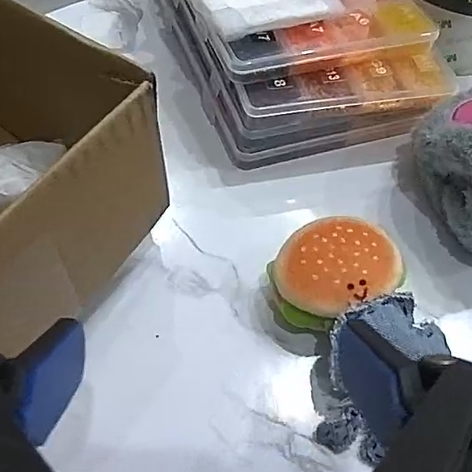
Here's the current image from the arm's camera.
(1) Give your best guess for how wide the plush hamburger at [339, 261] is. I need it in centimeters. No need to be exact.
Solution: about 6 cm
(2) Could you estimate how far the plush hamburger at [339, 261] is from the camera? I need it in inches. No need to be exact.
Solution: about 10 in
